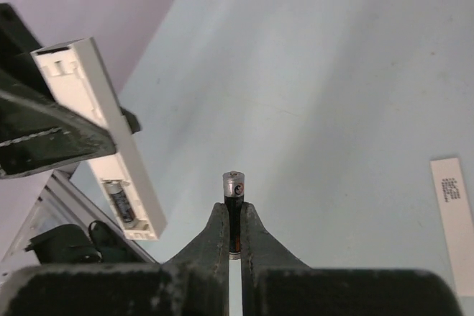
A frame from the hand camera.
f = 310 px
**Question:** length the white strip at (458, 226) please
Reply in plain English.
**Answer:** 15.0 cm end to end.

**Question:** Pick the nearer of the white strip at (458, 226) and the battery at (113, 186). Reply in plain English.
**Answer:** The battery, by the look of it.

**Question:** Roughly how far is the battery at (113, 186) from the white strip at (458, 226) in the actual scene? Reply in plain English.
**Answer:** roughly 35.7 cm

